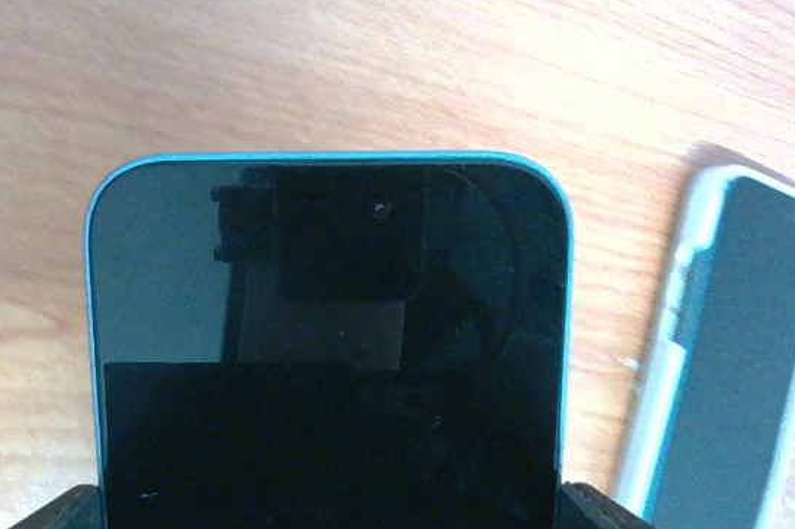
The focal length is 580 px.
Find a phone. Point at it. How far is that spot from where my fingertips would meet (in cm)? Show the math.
Where the fingertips would meet: pixel (329, 520), depth ≈ 9.5 cm
Phone: pixel (328, 330), depth ≈ 8.6 cm
Ahead = object depth − fingertip depth = 8.6 − 9.5 = -0.9 cm
Right of the fingertips ≈ 0.0 cm
Down from the fingertips ≈ -3.2 cm
Distance = √(ahead² + right² + down²) = √((-0.9)² + 0.0² + (-3.2)²) = 3.3 cm
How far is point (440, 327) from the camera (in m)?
0.09
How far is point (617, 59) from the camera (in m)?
0.20
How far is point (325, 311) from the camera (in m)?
0.09
